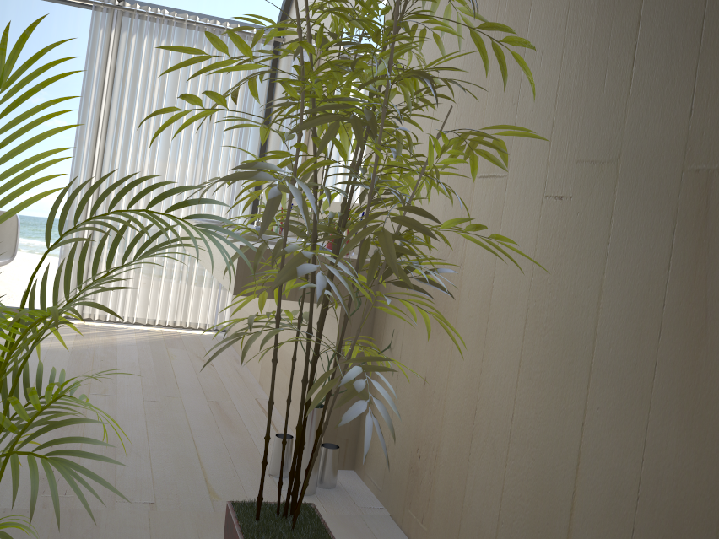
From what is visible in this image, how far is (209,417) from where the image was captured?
3.19 m

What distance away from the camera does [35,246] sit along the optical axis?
14254mm

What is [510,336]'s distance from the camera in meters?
1.86

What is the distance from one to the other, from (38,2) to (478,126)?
14.1m

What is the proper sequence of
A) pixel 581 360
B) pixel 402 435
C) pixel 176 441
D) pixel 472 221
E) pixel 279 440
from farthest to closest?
pixel 176 441
pixel 279 440
pixel 402 435
pixel 472 221
pixel 581 360

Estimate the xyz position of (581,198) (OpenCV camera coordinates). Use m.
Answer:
(0.48, -0.15, 1.64)

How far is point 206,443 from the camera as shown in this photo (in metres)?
2.86

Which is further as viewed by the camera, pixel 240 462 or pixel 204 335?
pixel 204 335

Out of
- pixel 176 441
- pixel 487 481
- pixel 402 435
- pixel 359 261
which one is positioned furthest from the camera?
pixel 176 441

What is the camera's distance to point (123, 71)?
4759mm

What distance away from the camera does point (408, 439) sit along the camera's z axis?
237cm

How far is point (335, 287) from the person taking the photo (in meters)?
1.34

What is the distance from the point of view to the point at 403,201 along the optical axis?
4.81ft

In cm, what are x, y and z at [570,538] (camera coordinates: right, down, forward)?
(43, 54, 157)

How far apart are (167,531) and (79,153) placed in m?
3.24

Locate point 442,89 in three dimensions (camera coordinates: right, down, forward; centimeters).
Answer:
(27, -58, 240)

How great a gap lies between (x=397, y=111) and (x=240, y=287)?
1.30 m

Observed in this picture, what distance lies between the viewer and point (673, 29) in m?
1.41

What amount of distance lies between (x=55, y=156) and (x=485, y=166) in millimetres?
13765

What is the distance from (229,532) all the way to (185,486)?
86cm

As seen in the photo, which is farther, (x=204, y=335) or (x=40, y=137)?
(x=204, y=335)

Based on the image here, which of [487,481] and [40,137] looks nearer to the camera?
[40,137]

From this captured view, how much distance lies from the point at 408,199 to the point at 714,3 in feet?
2.13
